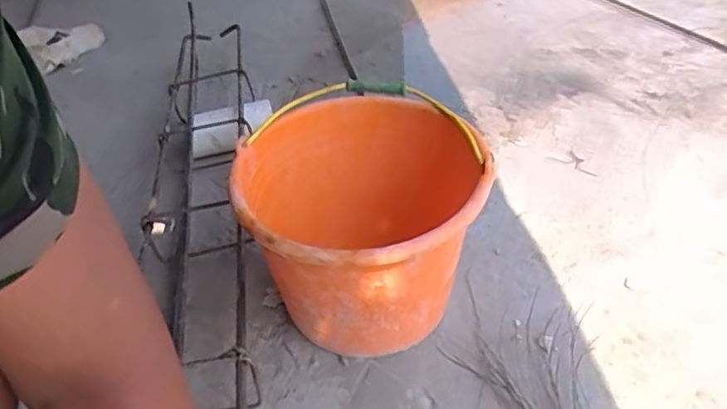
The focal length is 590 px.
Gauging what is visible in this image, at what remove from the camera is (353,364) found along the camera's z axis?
0.703 metres

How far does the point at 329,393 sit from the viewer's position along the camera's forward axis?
2.198 ft

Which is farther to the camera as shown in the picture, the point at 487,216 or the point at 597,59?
the point at 597,59

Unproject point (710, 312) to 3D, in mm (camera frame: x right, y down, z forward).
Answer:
(429, 133, 729)

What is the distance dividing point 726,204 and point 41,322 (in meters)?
0.946

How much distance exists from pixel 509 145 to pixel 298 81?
1.990 feet

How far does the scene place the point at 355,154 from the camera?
0.771 meters

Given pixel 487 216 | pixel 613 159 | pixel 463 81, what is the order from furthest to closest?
pixel 463 81
pixel 613 159
pixel 487 216

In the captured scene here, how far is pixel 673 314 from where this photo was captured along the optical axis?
72.8 cm

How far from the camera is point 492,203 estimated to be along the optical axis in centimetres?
93.0

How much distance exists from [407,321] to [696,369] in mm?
330

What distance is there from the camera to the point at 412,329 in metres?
0.677

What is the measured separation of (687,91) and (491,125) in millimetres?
415

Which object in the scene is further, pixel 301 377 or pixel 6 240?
pixel 301 377

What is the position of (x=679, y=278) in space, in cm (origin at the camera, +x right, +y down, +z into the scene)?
(41.5, 9.7, 77.7)

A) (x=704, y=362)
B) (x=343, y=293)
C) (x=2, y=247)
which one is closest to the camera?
(x=2, y=247)

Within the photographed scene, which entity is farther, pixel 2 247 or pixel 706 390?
pixel 706 390

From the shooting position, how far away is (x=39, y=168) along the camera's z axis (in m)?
0.231

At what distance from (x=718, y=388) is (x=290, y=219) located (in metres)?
0.542

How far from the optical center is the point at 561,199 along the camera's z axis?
0.951 m

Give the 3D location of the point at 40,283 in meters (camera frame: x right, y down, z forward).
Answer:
(-0.132, 0.032, 0.240)

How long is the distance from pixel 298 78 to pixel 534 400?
1.048m

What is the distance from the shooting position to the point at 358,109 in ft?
2.517
